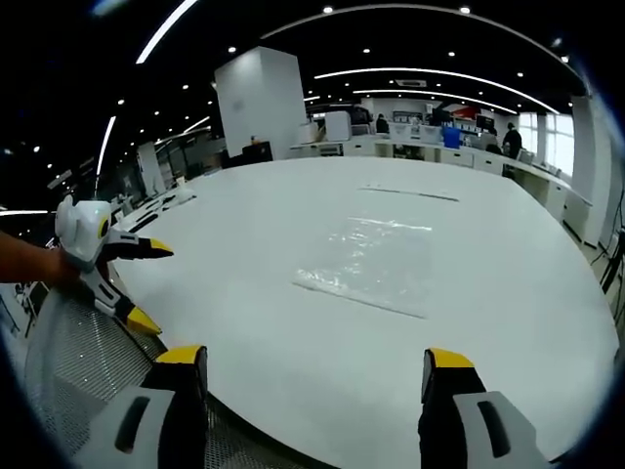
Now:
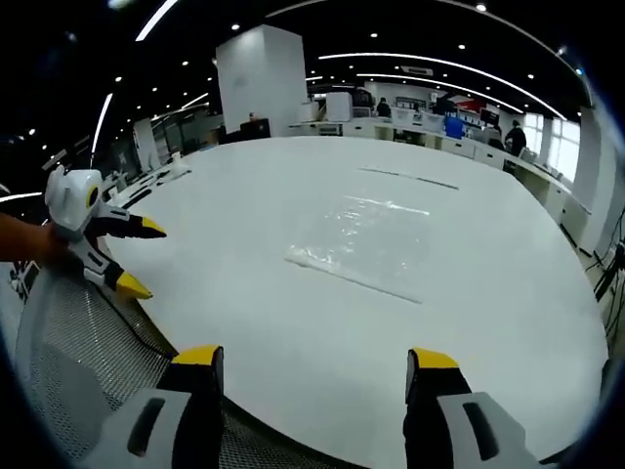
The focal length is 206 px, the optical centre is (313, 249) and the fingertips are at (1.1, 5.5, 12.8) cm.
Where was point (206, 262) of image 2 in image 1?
[214, 285]
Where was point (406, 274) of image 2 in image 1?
[412, 290]
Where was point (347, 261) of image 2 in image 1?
[353, 282]
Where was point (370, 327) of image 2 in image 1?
[377, 346]
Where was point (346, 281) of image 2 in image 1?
[353, 302]
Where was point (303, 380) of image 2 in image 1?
[310, 398]
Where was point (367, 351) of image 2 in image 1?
[374, 369]
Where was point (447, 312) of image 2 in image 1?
[453, 324]
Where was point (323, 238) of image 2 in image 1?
[328, 261]
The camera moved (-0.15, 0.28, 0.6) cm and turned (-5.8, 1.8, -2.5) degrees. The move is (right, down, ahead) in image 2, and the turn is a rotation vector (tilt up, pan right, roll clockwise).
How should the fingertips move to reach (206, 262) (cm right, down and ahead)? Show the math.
Match in image 1: (214, 285)
Lens distortion: small
Corrected for the turn = (214, 285) rotated by (5.8, -1.8, 2.5) degrees = (206, 260)
Parallax in y = 260 - 262 = -2 px, too small to triangulate
Depth ≈ 27.4 cm
Right of the camera ≈ -15.7 cm
Down from the camera ≈ 1.8 cm
From the fingertips = (right, down, depth) - fingertips = (-15.7, 1.8, 27.4) - (1.1, 5.5, 12.8) = (-16.8, -3.7, 14.6) cm
Would the fingertips close on that exact spot? no
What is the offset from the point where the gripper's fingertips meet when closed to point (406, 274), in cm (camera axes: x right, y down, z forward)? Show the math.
Match in image 1: (412, 290)
Lens distortion: small
Corrected for the turn = (412, 290) rotated by (5.8, -1.8, 2.5) degrees = (401, 272)
Parallax in x = 401 - 406 = -5 px, too small to triangulate
Depth ≈ 23.1 cm
Right of the camera ≈ 11.3 cm
Down from the camera ≈ 2.9 cm
From the fingertips = (right, down, depth) - fingertips = (11.3, 2.9, 23.1) - (1.1, 5.5, 12.8) = (10.2, -2.6, 10.3) cm
Would the fingertips close on that exact spot? no
